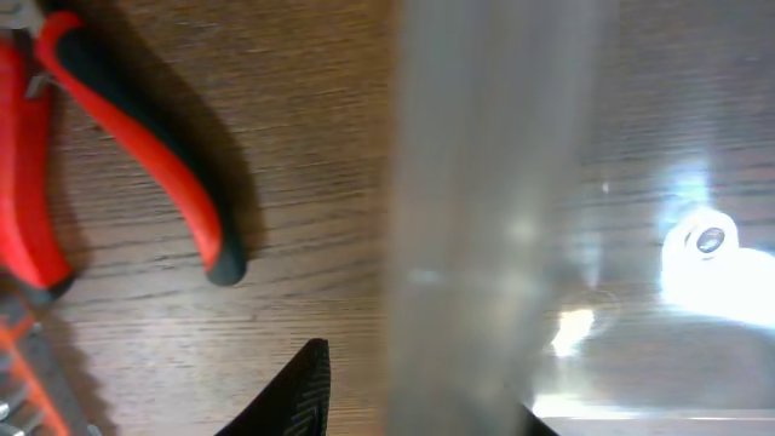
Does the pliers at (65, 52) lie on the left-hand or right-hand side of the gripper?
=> Left, no doubt.
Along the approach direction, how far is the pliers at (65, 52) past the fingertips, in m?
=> I'd say 0.036m.
